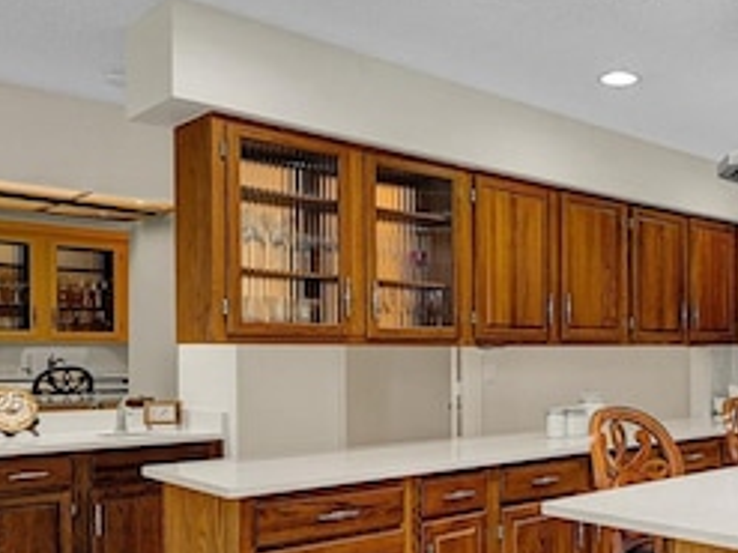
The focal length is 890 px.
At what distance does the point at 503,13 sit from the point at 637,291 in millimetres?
2050

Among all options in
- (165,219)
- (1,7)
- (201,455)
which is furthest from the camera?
(165,219)

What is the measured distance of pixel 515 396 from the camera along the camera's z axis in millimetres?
4636

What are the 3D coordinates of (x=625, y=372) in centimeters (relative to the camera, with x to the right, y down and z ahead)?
(153, 56, 512)

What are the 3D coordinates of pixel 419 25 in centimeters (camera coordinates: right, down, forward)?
(21, -90, 344)

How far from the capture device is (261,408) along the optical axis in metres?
4.04

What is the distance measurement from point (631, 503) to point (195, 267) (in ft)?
6.23

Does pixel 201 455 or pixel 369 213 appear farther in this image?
pixel 201 455

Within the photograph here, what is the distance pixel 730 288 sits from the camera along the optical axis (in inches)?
210

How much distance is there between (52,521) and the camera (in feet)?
14.7

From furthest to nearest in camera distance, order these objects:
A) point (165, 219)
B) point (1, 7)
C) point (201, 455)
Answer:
point (165, 219) > point (201, 455) > point (1, 7)

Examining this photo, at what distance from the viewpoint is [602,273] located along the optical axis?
15.1 ft

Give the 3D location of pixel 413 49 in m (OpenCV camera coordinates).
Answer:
(0.21, -0.87, 3.69)

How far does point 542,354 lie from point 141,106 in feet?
7.55

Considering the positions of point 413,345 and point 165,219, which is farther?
point 165,219

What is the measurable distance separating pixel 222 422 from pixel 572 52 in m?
2.29

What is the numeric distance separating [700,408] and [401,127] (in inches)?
116

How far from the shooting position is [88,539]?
4548mm

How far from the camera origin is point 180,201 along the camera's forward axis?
12.0ft

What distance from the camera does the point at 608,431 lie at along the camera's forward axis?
290 centimetres

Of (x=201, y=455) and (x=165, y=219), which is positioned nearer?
(x=201, y=455)

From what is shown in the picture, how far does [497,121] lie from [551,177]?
16.2 inches

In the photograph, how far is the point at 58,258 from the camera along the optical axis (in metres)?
5.84
